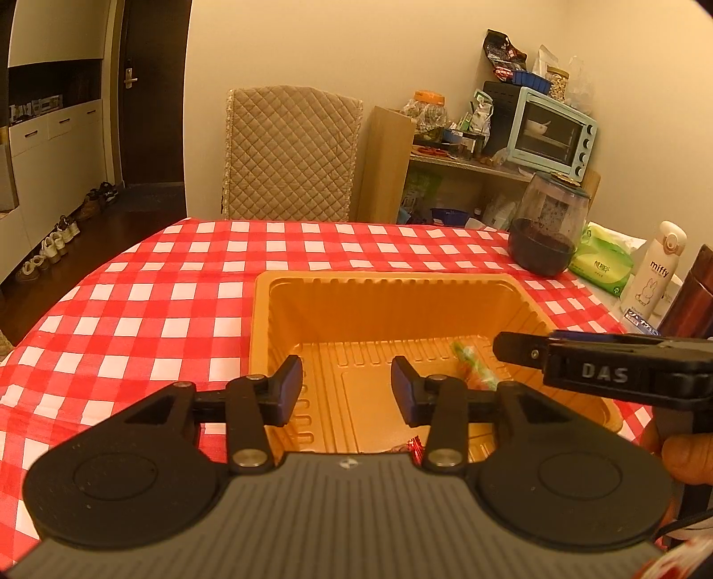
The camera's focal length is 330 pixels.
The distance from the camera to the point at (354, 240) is 500 mm.
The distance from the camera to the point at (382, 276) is 307 mm.
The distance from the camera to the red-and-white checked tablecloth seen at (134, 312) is 301 mm.
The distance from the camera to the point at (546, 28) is 980 mm.
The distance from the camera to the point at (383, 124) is 1062 mm.
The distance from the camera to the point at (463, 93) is 1151 mm.
